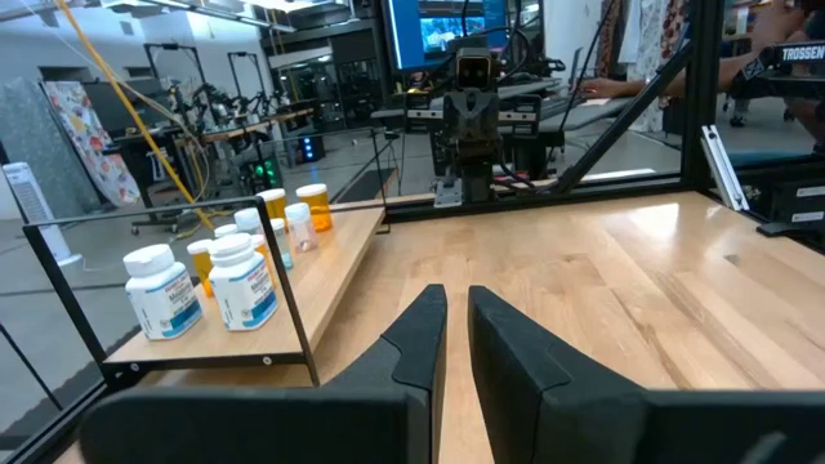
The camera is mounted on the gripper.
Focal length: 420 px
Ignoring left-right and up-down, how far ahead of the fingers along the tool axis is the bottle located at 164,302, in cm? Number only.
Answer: 24.2
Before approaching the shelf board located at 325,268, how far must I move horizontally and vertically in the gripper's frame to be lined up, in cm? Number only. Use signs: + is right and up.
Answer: [-12.1, -15.3]
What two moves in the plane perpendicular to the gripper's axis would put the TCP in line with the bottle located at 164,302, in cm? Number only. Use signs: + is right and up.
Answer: [-24.3, -13.1]
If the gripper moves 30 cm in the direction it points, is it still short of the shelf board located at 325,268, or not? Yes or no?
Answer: yes
